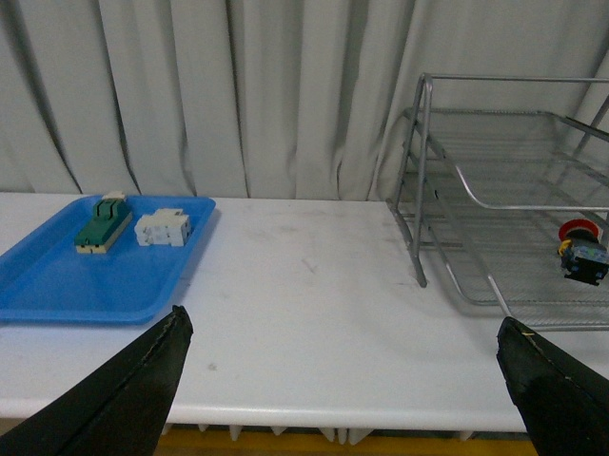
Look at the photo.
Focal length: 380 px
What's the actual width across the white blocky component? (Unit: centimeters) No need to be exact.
8 cm
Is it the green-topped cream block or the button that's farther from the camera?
the green-topped cream block
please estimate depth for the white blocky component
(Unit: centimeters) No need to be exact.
59 cm
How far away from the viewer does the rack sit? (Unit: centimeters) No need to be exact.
54 cm
